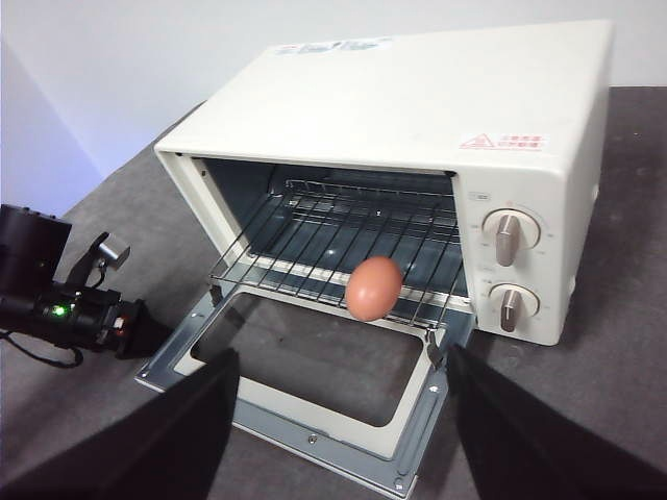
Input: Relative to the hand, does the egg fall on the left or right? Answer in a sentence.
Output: Relative to my fingers, the egg is on my right.
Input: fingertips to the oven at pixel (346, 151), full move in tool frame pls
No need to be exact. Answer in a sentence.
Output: Along the gripper's own axes, the oven is offset from the fingertips by 0 cm right, 1 cm up and 24 cm forward.
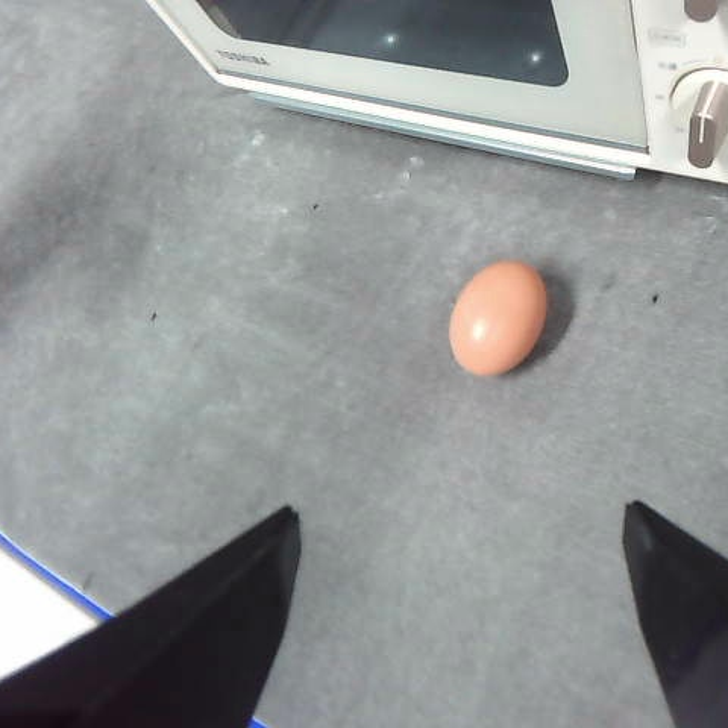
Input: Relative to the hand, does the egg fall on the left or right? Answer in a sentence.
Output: Relative to my fingers, the egg is on my right.
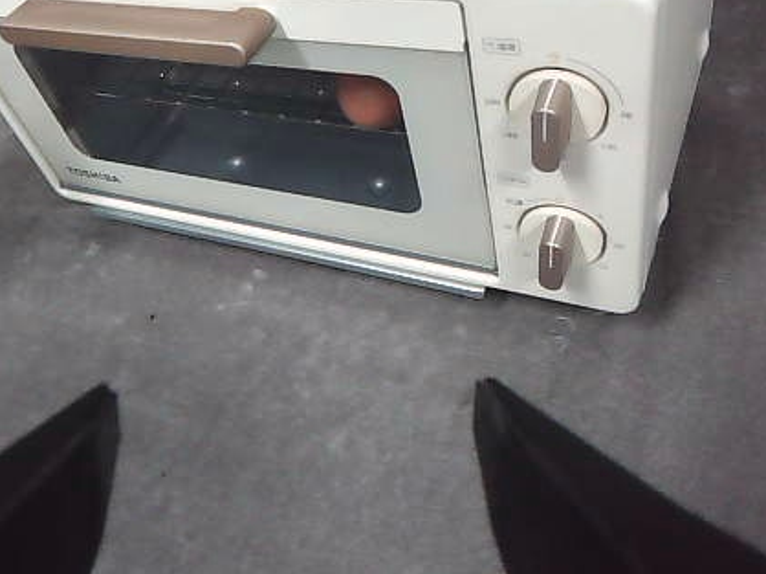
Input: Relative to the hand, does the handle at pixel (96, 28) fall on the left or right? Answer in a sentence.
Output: Relative to my fingers, the handle at pixel (96, 28) is on my left.
